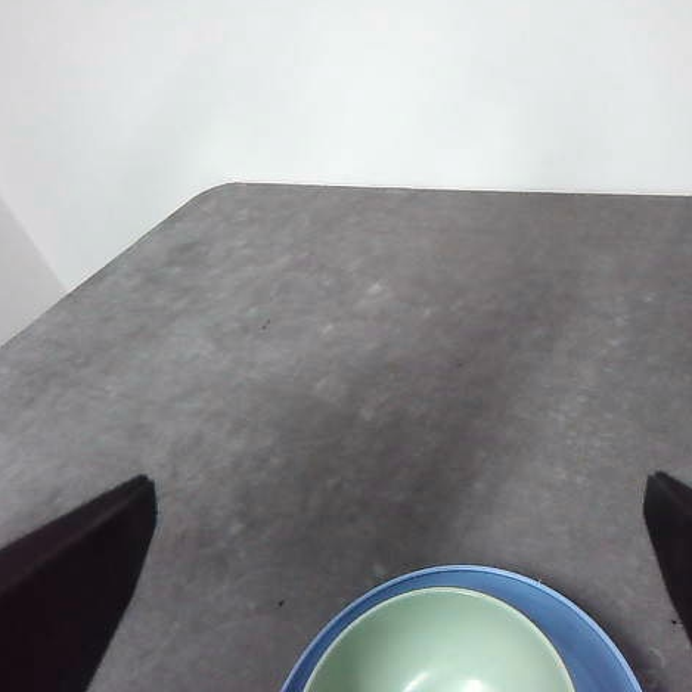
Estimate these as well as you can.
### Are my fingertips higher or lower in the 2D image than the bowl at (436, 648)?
higher

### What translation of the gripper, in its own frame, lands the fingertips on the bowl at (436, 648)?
right: 2.0 centimeters; down: 23.3 centimeters; forward: 18.8 centimeters

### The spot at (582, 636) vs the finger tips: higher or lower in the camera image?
lower

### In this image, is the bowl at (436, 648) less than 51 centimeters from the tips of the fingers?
yes

